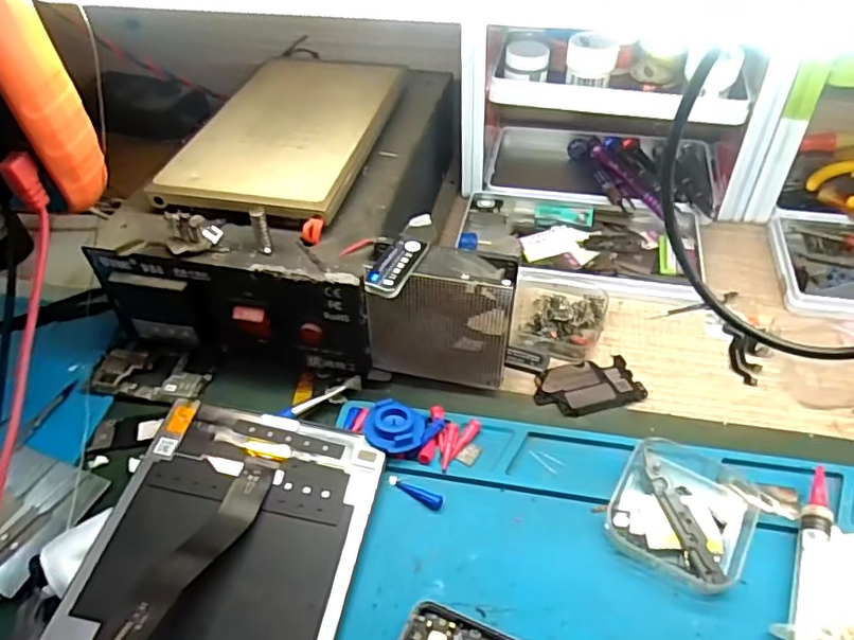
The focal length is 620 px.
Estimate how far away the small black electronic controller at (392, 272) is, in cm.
32.4
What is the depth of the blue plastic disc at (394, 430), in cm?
34.7
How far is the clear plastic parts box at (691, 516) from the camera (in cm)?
30.9
